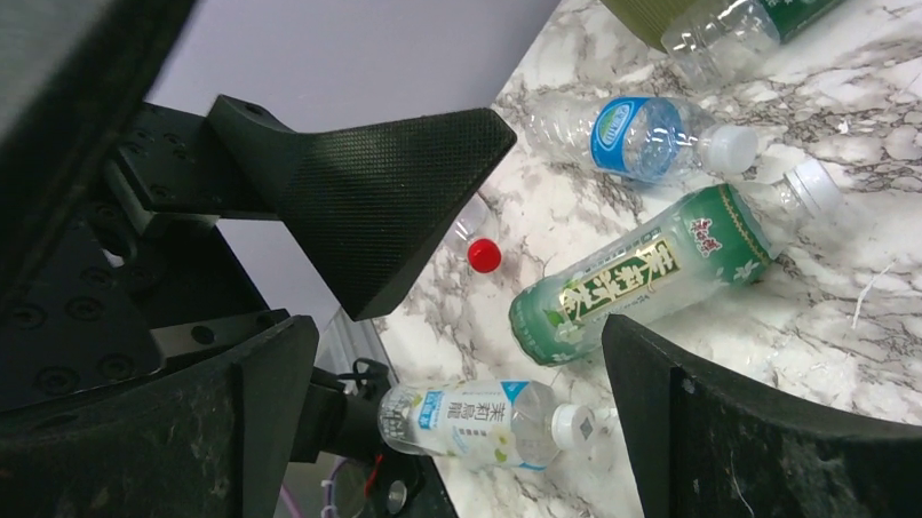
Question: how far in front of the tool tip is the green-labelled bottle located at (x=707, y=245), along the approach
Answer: 10.6 cm more.

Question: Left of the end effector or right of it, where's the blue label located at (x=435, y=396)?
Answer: Looks like left.

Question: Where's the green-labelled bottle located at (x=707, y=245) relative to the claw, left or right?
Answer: Right!

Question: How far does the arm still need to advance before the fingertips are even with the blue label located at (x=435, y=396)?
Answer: 9.5 cm in the pointing direction.

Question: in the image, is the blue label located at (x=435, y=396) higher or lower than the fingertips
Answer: In the image, the blue label located at (x=435, y=396) appears lower than the fingertips.

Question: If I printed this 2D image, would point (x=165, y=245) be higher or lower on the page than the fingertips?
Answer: Point (x=165, y=245) is higher in the 2D image.

